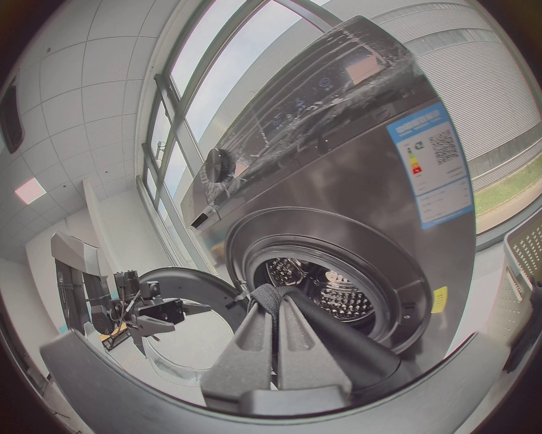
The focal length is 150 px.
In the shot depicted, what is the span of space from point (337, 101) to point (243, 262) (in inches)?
13.52

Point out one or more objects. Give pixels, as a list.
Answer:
- garment (338, 333)

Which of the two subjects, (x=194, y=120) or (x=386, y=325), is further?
(x=194, y=120)

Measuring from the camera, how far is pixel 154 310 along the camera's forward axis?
0.645 feet

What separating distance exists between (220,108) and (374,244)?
136.6cm

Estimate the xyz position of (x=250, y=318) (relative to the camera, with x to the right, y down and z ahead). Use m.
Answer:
(-0.010, 0.050, 0.064)

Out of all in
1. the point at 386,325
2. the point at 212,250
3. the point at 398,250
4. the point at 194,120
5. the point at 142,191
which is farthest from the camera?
the point at 142,191

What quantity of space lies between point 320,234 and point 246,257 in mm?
191

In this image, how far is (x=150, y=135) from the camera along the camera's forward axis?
6.237ft

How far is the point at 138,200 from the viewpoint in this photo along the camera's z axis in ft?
9.93

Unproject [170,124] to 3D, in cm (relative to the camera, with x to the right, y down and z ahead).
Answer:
(-109.2, -101.2, 124.5)

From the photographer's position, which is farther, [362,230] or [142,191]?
[142,191]

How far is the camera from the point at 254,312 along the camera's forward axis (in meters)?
0.07

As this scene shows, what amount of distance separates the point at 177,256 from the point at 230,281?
12.007 ft

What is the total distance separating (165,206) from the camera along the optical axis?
7.717ft

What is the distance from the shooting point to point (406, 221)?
12.0cm

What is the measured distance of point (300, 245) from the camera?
224 millimetres

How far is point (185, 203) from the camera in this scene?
15.63 inches
